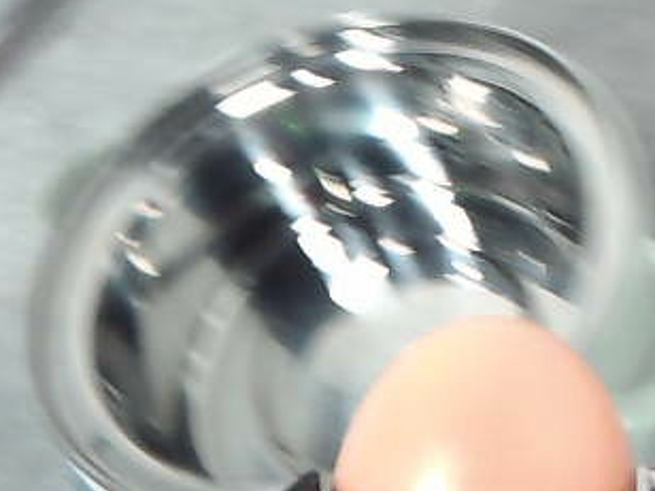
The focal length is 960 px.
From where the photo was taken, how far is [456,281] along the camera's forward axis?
1.539 feet

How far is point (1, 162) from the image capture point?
27.82 inches

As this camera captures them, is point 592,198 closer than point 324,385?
Yes

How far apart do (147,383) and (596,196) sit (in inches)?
7.85

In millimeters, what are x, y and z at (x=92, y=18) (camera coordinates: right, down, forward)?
(-175, -172, 789)

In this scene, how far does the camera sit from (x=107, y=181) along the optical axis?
1.411ft

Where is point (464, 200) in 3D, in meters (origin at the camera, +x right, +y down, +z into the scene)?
(0.063, -0.021, 0.442)

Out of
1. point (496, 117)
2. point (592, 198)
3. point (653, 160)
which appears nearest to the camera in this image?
point (592, 198)

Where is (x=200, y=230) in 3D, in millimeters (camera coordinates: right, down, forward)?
(-56, -6, 452)

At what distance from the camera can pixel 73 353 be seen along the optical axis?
38.2cm

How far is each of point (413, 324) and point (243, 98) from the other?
0.133 metres

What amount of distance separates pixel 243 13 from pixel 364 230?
1.013 ft

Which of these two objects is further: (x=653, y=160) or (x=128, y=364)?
(x=653, y=160)

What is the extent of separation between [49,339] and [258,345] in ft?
0.367

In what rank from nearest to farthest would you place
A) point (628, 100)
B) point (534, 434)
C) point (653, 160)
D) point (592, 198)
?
point (534, 434) → point (592, 198) → point (653, 160) → point (628, 100)

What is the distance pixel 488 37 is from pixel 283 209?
13.2 centimetres

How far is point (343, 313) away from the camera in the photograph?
0.486m

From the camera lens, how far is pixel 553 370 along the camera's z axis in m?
0.118

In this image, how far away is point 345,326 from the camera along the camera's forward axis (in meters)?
0.485

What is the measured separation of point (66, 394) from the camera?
36.4cm

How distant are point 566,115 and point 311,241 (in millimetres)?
156

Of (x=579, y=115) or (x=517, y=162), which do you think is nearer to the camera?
(x=579, y=115)

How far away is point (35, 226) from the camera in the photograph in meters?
0.652
